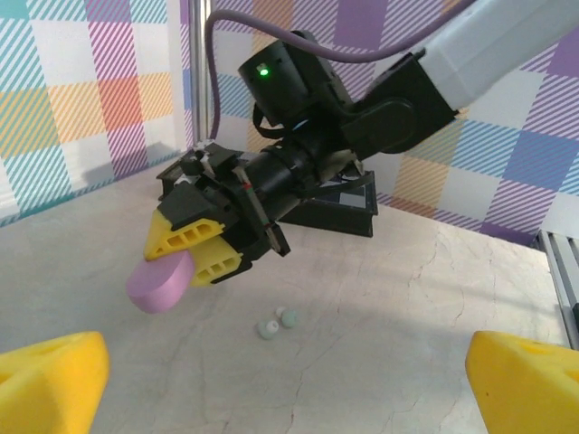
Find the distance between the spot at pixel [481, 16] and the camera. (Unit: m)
Around 0.233 m.

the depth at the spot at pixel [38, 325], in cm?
It's about 35.2 cm away.

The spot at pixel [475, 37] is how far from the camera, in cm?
Around 23.8 cm.

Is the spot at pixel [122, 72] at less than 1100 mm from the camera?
Yes

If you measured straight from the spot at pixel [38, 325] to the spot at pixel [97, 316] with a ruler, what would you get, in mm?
They're about 53 mm apart.

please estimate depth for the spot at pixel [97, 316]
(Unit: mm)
About 369 mm from the camera.

